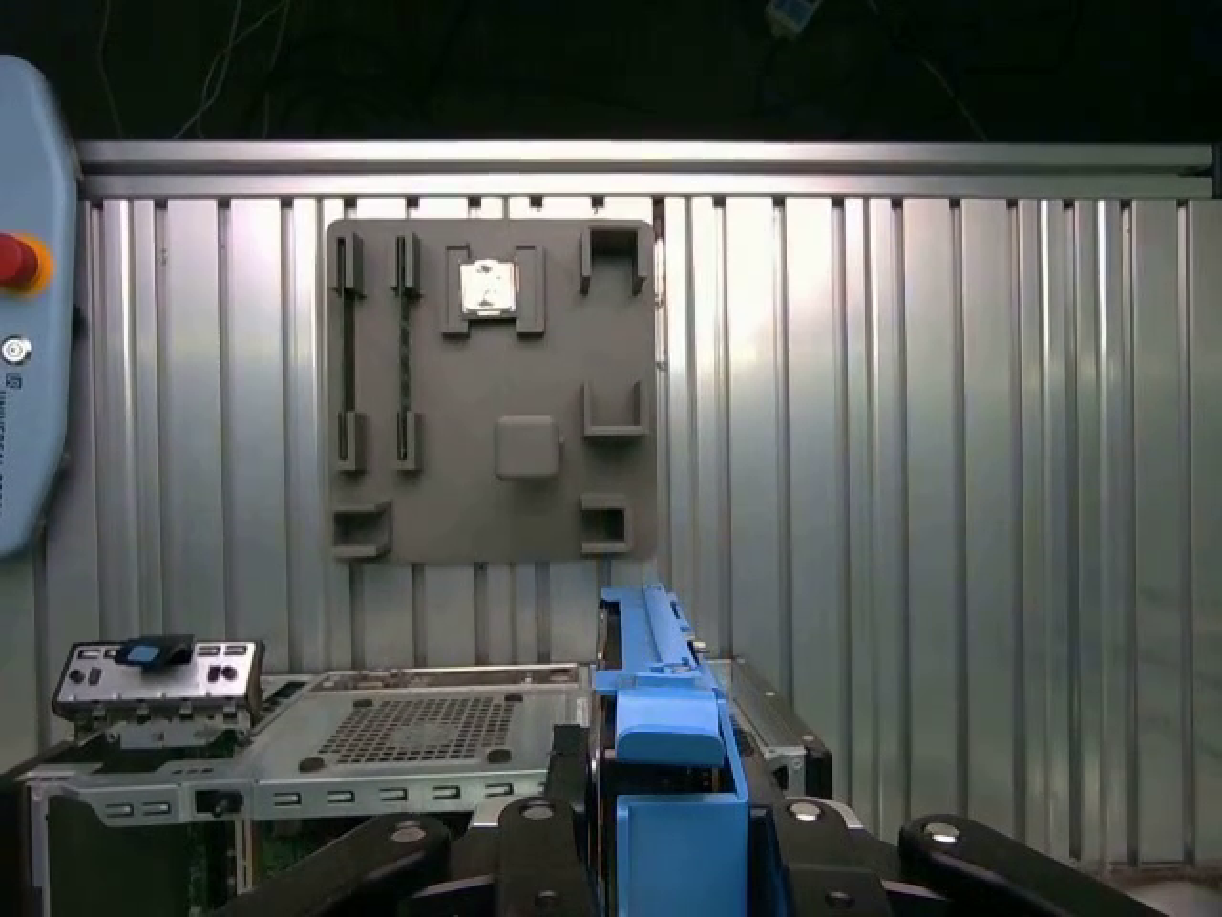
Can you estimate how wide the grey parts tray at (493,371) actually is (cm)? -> Looks like 20.0cm.
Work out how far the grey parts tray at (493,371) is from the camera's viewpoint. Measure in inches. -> Estimated at 18.8in.
